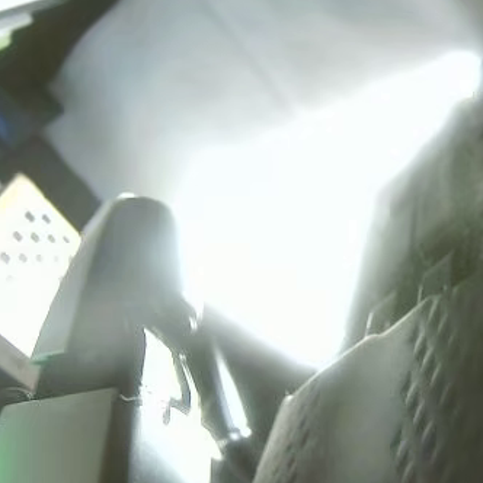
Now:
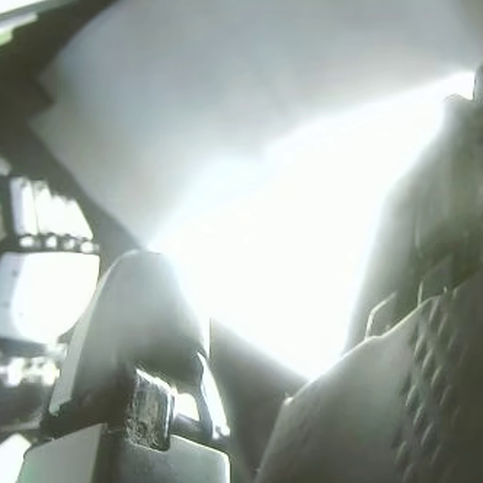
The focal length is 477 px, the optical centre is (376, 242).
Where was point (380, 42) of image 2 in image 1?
[370, 27]
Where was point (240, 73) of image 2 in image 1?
[236, 68]
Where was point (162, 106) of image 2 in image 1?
[163, 108]
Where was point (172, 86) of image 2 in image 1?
[172, 86]
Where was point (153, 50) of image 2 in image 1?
[151, 51]
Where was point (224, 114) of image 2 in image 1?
[223, 111]
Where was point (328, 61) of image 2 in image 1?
[320, 50]
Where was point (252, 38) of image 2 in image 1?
[245, 32]
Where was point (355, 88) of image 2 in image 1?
[349, 75]
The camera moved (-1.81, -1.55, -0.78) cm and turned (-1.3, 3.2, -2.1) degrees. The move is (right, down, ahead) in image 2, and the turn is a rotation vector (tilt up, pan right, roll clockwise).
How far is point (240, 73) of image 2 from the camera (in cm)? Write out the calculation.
In image 1: (236, 68)
Lens distortion: small
With the camera's turn undone = (236, 68) rotated by (1.3, -3.2, 2.1) degrees = (212, 47)
Disparity in x = 212 - 240 = -28 px
Pixels from centre = 212 - 376 = -164 px
Depth = (focal length * move right - pixels from centre * move ahead) / disparity = (477 * (-1.81) - (-164) * (-0.78)) / (-28) = (-863.37 - 127.92) / (-28) = -991.29 / (-28) = 35.4 cm
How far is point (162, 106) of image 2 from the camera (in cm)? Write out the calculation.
In image 1: (163, 108)
Lens distortion: small
With the camera's turn undone = (163, 108) rotated by (1.3, -3.2, 2.1) degrees = (134, 84)
Disparity in x = 134 - 162 = -28 px
Pixels from centre = 134 - 376 = -242 px
Depth = (focal length * move right - pixels from centre * move ahead) / disparity = (477 * (-1.81) - (-242) * (-0.78)) / (-28) = (-863.37 - 188.76) / (-28) = -1052.13 / (-28) = 37.6 cm
